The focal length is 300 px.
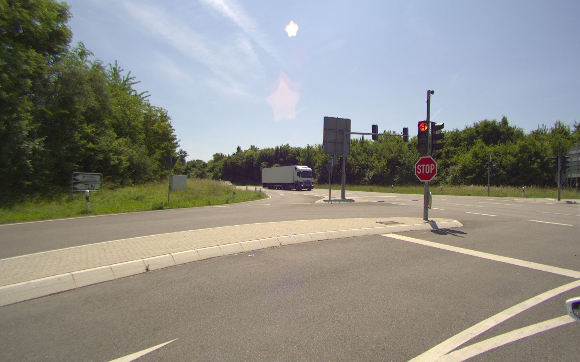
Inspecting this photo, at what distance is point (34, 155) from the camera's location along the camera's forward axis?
1402cm

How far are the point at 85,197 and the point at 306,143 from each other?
198 ft

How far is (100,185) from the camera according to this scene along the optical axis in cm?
1687

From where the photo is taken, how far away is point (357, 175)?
197 feet

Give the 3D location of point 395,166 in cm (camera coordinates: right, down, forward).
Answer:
(1904, -291, 5477)

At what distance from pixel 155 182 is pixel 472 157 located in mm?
46495

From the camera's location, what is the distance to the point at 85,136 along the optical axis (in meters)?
17.6

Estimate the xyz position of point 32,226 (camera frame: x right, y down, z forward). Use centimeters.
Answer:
(-802, 127, 919)

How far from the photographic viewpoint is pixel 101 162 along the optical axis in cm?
1833

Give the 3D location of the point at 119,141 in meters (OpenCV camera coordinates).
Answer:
(-11.65, -2.68, 20.04)

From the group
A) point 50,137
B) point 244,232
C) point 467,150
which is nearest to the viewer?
point 244,232

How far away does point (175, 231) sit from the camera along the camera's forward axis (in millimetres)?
7790

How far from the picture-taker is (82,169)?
56.8ft

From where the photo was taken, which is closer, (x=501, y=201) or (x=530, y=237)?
(x=530, y=237)

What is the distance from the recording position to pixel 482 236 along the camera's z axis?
8.10m

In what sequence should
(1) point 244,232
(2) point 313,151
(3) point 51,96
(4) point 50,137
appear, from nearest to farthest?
(1) point 244,232, (4) point 50,137, (3) point 51,96, (2) point 313,151

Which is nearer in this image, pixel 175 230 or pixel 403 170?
pixel 175 230

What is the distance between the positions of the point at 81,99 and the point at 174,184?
747cm

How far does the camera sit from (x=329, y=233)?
8.03 m

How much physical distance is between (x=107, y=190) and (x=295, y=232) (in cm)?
1440

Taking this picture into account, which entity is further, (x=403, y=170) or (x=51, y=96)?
(x=403, y=170)

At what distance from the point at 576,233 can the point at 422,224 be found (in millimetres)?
4303

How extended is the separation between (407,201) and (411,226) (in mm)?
12490
